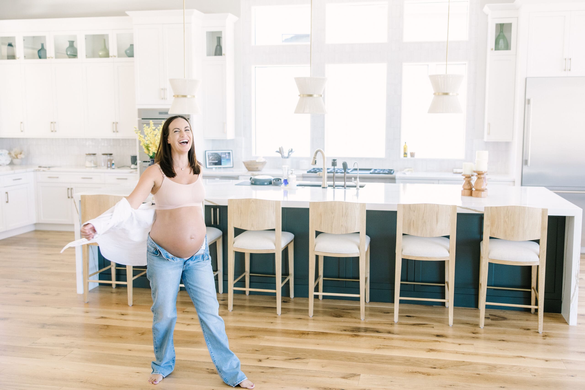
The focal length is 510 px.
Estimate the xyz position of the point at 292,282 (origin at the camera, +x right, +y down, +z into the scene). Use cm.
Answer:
(0, 74, 433)

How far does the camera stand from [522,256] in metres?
3.61

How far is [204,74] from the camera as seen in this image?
6.75m

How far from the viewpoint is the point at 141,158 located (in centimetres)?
664

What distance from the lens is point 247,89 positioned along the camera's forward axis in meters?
7.13

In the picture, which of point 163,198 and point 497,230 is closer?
point 163,198

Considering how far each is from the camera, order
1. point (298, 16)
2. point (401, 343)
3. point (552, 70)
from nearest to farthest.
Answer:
point (401, 343), point (552, 70), point (298, 16)

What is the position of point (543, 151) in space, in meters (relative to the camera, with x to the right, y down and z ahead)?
(2.87, -0.50, 5.88)

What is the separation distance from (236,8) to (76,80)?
238 centimetres

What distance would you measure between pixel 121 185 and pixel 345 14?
3687 mm

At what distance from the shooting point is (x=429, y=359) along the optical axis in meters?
3.21

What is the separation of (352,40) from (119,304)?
15.0 feet

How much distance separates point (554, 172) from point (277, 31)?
12.9 ft

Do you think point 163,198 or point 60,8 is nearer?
point 163,198

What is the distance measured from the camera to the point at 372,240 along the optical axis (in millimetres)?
4219

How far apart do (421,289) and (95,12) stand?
5891mm

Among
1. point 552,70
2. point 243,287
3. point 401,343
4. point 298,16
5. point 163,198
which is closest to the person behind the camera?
point 163,198

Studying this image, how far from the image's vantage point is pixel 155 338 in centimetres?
292

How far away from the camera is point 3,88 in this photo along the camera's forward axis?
7.15m

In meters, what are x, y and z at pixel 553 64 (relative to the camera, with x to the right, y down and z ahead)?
(2.98, -1.48, 5.86)

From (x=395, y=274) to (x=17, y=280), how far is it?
355cm

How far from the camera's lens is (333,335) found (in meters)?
3.60

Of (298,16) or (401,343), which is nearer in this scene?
(401,343)
